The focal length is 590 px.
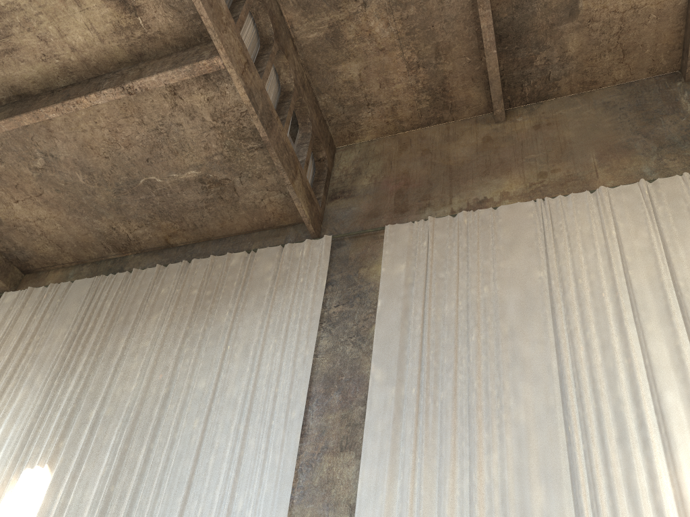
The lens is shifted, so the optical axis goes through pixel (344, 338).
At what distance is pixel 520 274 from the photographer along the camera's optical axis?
866 cm

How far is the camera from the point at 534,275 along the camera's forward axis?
8.57 m

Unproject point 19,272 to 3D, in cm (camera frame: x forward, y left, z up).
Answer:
(1336, 734, 150)

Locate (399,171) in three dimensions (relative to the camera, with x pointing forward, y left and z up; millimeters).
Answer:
(11273, -1045, 3173)

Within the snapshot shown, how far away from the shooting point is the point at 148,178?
10793 millimetres

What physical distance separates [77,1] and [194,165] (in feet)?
9.62

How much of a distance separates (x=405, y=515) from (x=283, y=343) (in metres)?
3.51

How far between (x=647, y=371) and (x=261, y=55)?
754 cm

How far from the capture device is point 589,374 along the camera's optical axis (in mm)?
7388

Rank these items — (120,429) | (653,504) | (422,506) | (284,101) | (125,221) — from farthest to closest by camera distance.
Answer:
(125,221)
(284,101)
(120,429)
(422,506)
(653,504)

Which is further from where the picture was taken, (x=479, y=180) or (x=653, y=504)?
(x=479, y=180)

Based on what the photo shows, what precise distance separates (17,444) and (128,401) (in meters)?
2.13

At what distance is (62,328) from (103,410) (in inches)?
104

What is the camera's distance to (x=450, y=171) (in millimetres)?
10800

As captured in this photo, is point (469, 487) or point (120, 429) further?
point (120, 429)

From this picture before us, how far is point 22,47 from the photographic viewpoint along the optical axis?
8.98 meters

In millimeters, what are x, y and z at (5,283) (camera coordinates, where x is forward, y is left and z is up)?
(12973, 7433, 1201)

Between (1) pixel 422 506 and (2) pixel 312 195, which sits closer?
(1) pixel 422 506

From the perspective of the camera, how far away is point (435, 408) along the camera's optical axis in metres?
7.81

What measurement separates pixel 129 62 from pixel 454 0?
212 inches

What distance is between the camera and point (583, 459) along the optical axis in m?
6.81

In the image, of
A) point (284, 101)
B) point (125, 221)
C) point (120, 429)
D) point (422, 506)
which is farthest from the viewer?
point (125, 221)

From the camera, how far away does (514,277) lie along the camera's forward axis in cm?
866
